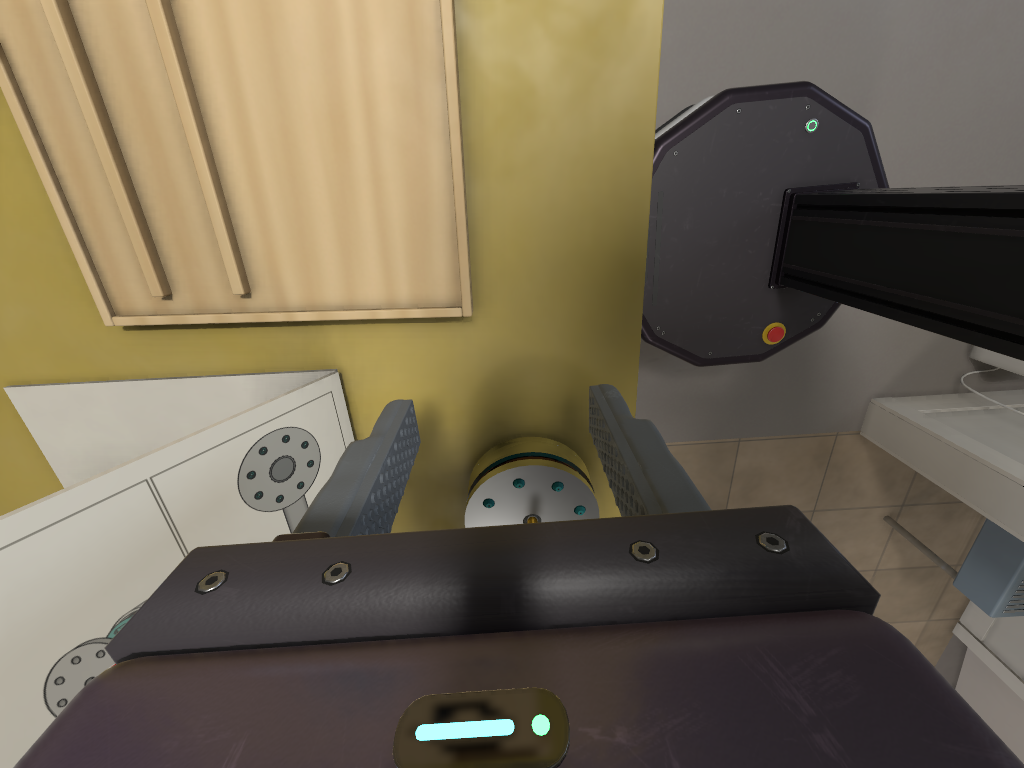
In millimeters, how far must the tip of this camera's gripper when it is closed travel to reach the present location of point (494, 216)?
105

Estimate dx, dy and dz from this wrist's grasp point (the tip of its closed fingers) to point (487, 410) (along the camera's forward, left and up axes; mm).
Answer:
(88, 11, -4)

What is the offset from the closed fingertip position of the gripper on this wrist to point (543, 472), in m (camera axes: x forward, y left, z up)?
(0.068, -0.021, -0.037)

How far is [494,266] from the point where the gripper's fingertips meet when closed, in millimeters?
91

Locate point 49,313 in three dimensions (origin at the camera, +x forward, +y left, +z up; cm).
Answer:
(22.2, 24.9, 3.8)

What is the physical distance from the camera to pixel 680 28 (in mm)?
862

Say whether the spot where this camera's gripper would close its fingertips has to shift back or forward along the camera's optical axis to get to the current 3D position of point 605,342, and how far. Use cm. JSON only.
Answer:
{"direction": "forward", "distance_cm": 7.2}

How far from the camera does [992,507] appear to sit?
93.0cm

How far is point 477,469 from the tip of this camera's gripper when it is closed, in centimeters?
10.1

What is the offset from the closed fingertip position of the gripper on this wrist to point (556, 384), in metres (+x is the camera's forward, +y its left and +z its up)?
(0.082, -0.030, 0.012)

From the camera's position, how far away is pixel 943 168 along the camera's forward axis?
980 millimetres

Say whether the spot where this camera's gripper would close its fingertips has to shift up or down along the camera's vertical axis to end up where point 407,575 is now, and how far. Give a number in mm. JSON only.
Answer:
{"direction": "down", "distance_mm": 19}

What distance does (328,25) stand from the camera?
169mm

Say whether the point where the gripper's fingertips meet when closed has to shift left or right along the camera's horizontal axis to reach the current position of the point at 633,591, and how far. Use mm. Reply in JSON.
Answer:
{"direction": "right", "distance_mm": 21}

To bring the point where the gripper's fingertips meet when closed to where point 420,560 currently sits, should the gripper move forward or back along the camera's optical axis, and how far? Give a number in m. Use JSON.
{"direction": "back", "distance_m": 0.094}

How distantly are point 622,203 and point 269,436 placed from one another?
0.687ft

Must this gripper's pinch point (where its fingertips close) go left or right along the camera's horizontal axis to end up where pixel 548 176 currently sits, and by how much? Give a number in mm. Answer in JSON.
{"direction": "right", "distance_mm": 21}

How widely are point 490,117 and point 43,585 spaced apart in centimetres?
24.8

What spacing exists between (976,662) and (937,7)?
230.5 centimetres

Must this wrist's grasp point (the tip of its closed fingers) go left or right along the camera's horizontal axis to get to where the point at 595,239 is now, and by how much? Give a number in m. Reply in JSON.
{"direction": "right", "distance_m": 0.047}
